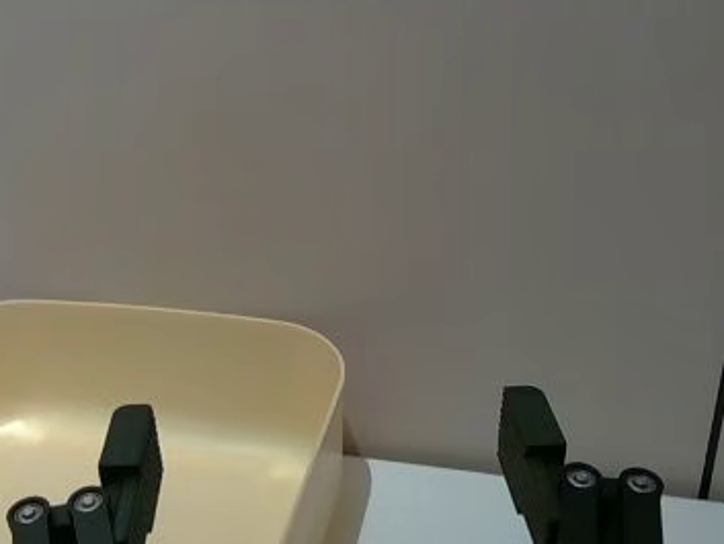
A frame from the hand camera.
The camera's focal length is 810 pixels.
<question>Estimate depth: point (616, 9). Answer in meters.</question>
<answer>0.315 m</answer>
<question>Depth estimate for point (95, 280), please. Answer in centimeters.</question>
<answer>44.1 cm</answer>
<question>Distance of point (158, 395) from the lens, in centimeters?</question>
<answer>45.3 cm</answer>
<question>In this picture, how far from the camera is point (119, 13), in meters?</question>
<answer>0.356 m</answer>
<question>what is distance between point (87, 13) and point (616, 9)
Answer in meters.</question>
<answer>0.229 m</answer>
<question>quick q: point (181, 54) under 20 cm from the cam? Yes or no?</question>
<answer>No</answer>
